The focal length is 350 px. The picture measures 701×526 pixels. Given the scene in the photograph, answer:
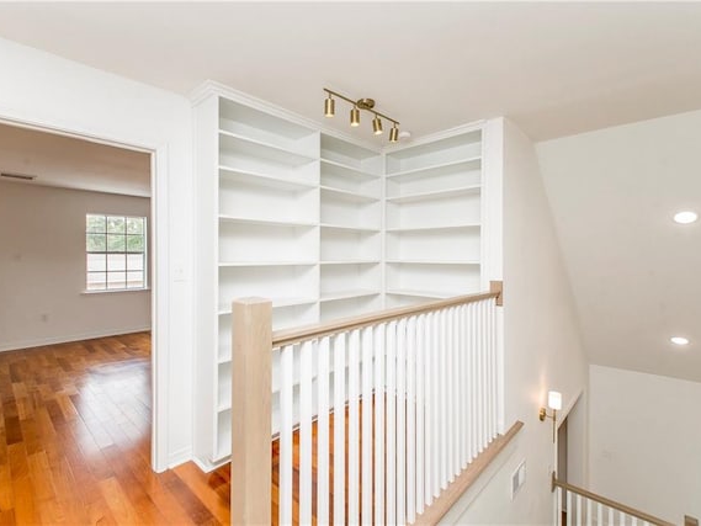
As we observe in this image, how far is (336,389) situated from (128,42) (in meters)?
1.99

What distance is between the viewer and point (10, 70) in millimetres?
1734

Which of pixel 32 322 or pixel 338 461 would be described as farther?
pixel 32 322

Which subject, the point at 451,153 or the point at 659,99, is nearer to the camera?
the point at 659,99

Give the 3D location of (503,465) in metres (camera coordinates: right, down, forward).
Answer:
(1.16, 1.54, 2.73)

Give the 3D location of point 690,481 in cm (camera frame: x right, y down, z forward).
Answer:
(411, 264, 438)

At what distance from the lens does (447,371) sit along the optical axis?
2071mm

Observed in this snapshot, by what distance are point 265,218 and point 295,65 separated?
3.73 ft

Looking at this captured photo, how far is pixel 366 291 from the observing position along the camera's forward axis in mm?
3580

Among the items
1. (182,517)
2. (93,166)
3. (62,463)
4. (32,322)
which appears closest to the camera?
(182,517)

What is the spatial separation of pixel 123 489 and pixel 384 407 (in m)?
1.68

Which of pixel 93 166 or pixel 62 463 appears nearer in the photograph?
pixel 62 463

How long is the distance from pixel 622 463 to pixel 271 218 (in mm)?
5639

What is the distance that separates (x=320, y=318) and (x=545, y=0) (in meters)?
2.68

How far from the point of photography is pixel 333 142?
3241 millimetres

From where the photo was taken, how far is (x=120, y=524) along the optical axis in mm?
1817

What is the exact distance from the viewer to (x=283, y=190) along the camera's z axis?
9.79ft

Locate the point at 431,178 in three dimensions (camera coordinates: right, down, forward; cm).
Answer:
(83, -87, 364)

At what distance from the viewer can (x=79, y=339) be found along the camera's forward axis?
18.2 ft

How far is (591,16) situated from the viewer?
162 cm

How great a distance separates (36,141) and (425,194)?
3665 millimetres

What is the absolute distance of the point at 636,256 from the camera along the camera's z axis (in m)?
3.53

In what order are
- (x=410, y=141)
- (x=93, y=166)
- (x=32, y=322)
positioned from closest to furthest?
(x=410, y=141) < (x=93, y=166) < (x=32, y=322)
